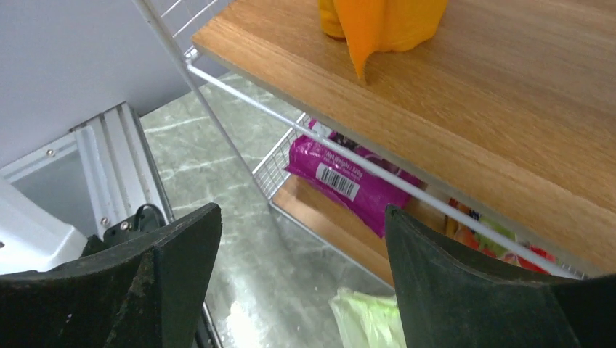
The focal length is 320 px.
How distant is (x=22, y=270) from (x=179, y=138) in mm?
266

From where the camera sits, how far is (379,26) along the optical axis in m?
0.140

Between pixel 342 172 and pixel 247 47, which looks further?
pixel 342 172

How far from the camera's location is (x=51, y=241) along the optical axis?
0.764 feet

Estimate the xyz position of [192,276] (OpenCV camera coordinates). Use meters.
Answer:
(-0.044, 0.038, 0.114)

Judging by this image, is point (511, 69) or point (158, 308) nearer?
point (158, 308)

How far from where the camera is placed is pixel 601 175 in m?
0.116

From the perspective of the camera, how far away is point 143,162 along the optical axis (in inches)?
17.60

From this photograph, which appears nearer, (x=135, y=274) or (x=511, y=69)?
(x=135, y=274)

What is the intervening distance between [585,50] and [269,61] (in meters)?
0.147

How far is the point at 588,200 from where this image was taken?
11.3 centimetres

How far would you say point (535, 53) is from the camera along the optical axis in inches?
5.64

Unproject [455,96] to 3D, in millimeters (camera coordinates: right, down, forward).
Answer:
(63, -34, 139)

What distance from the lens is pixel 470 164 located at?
0.125 meters

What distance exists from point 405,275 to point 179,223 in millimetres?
85

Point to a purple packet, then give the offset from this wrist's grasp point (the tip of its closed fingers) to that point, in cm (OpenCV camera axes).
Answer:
[341,177], offset (3.4, -1.3, 17.0)

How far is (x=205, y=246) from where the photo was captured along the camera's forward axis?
0.127 m

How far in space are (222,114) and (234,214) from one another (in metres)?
0.161
